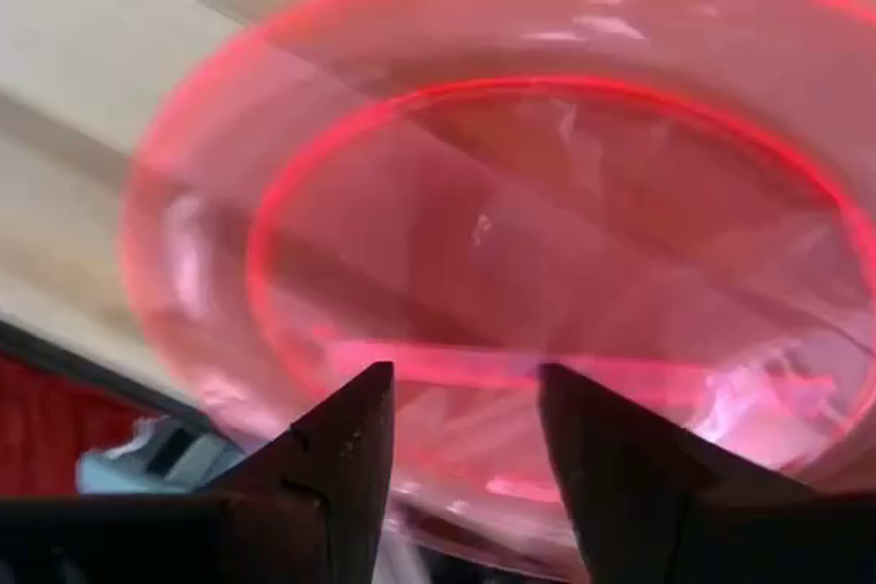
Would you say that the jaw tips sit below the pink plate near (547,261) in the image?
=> yes
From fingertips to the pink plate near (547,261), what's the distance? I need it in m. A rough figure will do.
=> 0.03 meters
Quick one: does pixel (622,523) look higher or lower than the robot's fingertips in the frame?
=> lower
